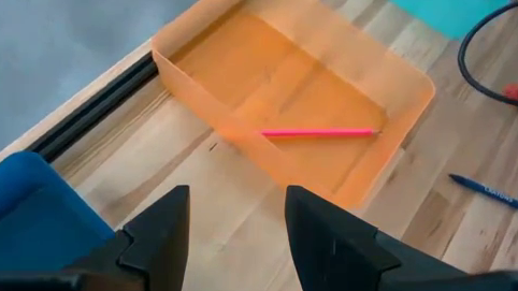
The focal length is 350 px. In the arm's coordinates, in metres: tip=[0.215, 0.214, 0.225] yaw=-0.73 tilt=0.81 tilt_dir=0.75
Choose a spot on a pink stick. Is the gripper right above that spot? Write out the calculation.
Pink stick: at (317, 131)
Where the gripper would land: (198, 277)
Error right in the picture ≈ 0.133 m
Error up in the picture ≈ 0.158 m
Picture right, in the arm's axes = (cos(yaw), sin(yaw)) = (cos(-0.73), sin(-0.73)) = (0.745, -0.667)
Picture up, in the arm's axes = (-sin(yaw), cos(yaw)) = (0.667, 0.745)
Move = error right * picture right + error up * picture up = 0.133 * (0.745, -0.667) + 0.158 * (0.667, 0.745) = (0.204, 0.029) m
New position = tip + move = (0.215, 0.214) + (0.204, 0.029) = (0.419, 0.243) m
Length of the move = sqrt(0.204^2 + 0.029^2) = 0.206 m
Lined up (within 0.02 m)? 0.206 >= 0.02, so no
